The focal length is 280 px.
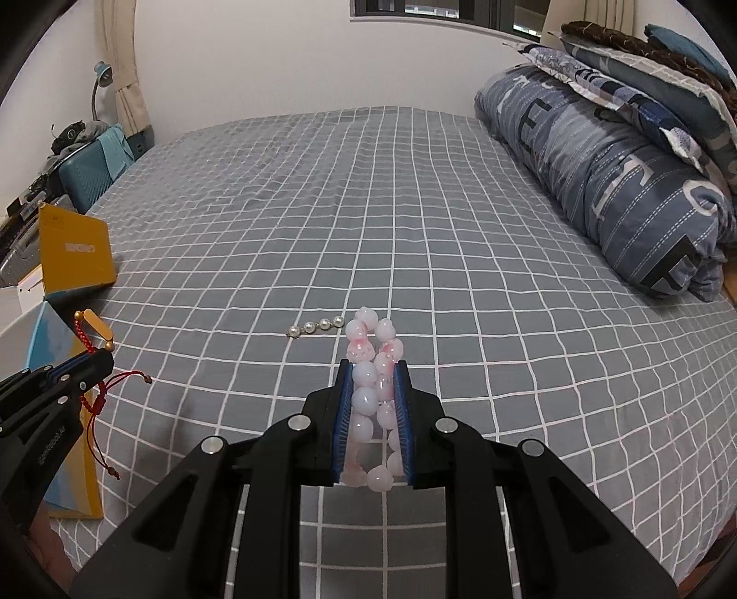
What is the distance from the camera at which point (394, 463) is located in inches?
3.80

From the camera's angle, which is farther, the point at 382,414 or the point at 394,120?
the point at 394,120

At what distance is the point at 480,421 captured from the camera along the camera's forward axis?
8.79 inches

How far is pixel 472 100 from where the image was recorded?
819mm

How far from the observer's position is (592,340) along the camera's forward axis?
26.8cm

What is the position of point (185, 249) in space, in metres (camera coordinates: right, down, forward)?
(-0.331, -0.087, 0.409)

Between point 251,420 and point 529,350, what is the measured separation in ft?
0.939

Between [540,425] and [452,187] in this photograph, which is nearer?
[540,425]

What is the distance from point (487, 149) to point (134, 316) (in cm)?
92.1

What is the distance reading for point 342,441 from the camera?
7.5 centimetres

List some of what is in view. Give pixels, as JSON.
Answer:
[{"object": "pink bead bracelet", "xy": [373, 363]}]

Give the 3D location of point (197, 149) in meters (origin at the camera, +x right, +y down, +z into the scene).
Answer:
(-0.636, -0.534, 0.757)

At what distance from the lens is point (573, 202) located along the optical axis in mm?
444

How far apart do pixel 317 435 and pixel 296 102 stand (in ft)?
3.719

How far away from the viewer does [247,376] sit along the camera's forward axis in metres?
0.252

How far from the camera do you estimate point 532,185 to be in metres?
0.606

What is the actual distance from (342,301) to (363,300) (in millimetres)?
25

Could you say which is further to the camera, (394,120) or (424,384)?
(394,120)
